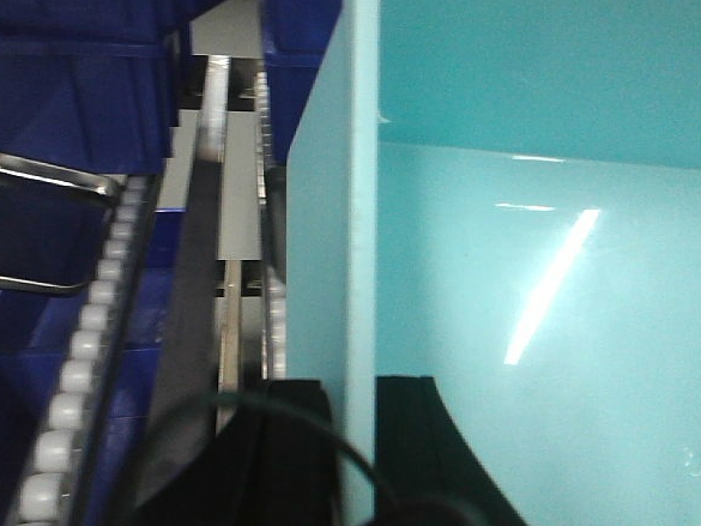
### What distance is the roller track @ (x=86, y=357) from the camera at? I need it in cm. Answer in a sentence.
It's about 51.6 cm away.

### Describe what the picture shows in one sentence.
A glossy light teal container fills the right side of the view, its wall edge rising between dark gripper parts at the bottom, while dark blue plastic bins, metal rails and a row of white rollers appear on the left.

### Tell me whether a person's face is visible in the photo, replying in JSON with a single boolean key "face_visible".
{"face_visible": false}

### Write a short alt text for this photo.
Close-up of a glossy light teal container wall, with white rollers and dark blue bins to the left.

